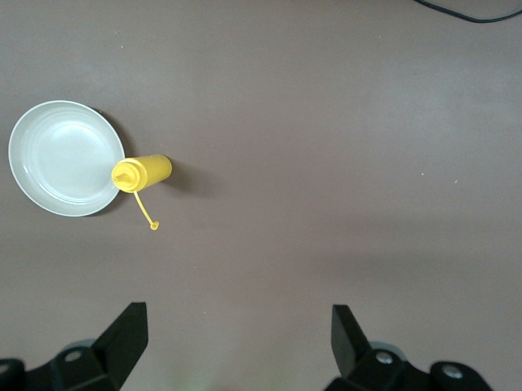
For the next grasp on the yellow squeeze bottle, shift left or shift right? left
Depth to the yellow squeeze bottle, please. about 41.6 cm
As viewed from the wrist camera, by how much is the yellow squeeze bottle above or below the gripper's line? 5.9 cm up
